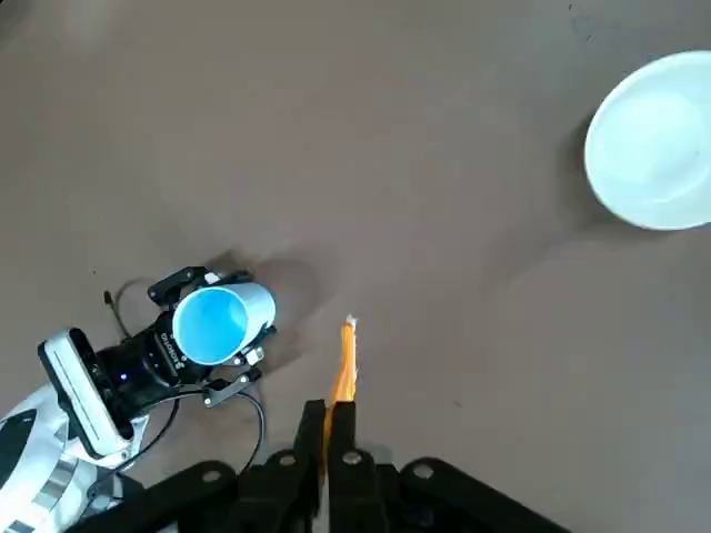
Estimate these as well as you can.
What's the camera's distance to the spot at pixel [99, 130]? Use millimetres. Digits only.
484
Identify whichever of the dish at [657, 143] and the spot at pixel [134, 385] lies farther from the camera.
spot at pixel [134, 385]
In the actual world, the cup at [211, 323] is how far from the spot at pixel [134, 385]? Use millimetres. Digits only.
95
